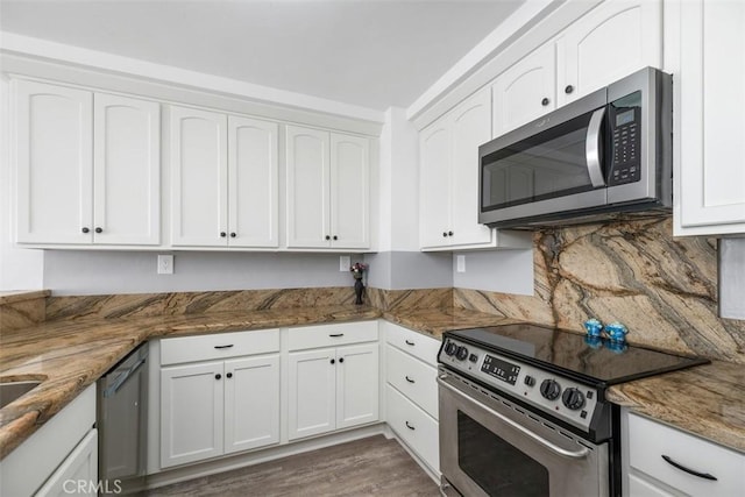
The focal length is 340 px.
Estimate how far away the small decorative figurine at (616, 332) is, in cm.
155.5
